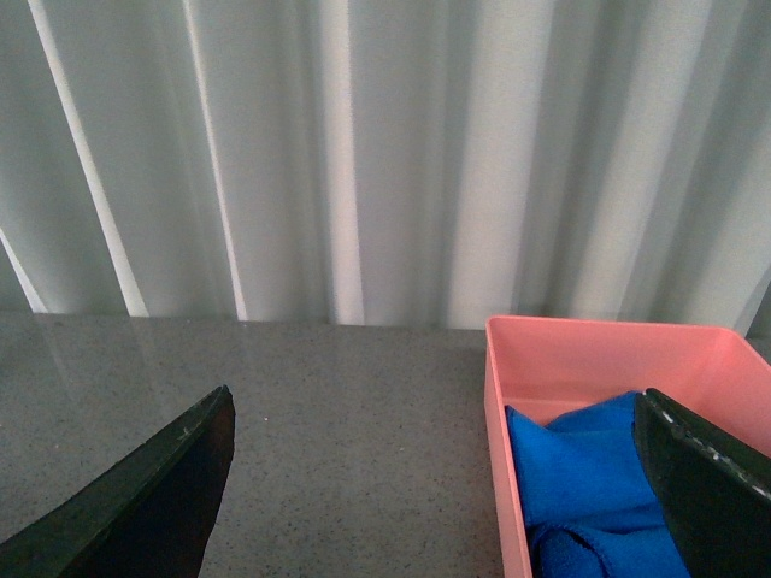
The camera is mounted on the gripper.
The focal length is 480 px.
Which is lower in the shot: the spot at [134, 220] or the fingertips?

In the shot, the fingertips appear lower than the spot at [134, 220].

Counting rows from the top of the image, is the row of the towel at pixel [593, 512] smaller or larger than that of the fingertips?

The row number is larger for the towel at pixel [593, 512].

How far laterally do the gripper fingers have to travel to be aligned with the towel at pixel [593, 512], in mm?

Best guess: 145mm to the right.

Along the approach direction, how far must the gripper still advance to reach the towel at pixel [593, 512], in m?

Around 0.149m forward.

